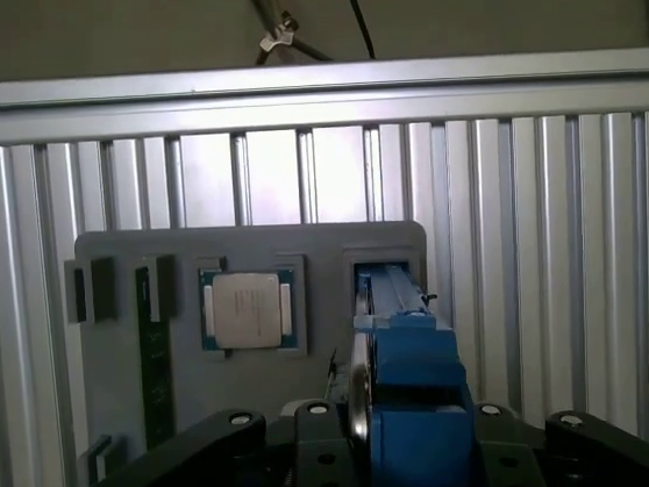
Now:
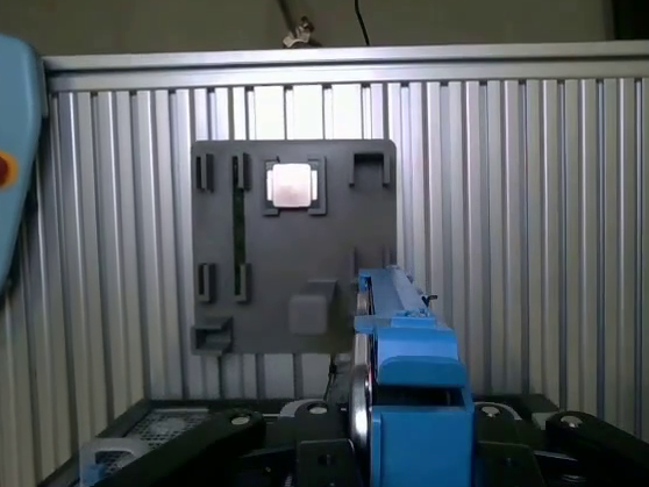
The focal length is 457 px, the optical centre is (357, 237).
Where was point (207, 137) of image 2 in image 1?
[105, 221]
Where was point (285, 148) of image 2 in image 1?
[236, 240]
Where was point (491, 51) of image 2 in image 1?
[583, 62]
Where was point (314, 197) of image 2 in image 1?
[287, 330]
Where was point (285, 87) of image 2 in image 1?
[233, 135]
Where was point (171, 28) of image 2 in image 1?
[130, 31]
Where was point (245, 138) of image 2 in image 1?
[169, 223]
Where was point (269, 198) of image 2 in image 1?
[209, 332]
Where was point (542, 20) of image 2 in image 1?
[569, 9]
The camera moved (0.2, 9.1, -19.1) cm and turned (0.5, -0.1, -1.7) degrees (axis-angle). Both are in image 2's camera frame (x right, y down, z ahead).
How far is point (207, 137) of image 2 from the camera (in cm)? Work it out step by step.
Match in image 1: (105, 221)
Lens distortion: small
Corrected for the turn = (105, 221) rotated by (-0.5, 0.1, 1.7) degrees = (107, 218)
Parallax in x = 107 - 207 = -100 px
Pixels from centre = 107 - 357 = -250 px
Depth = (focal length * move right - pixels from centre * move ahead) / parallax = (457 * 0.2 - (-250) * (-19.1)) / (-100) = (91.4 - 4775) / (-100) = -4683.6 / (-100) = 46.8 cm
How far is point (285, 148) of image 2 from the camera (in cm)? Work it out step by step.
Match in image 1: (236, 240)
Lens distortion: small
Corrected for the turn = (236, 240) rotated by (-0.5, 0.1, 1.7) degrees = (237, 240)
Parallax in y = 240 - 148 = 92 px
Pixels from centre = 240 - 237 = 3 px
Depth = (focal length * move down - pixels from centre * move ahead) / parallax = (457 * 9.1 - 3 * (-19.1)) / 92 = (4158.7 - (-57.3)) / 92 = 4216 / 92 = 45.8 cm
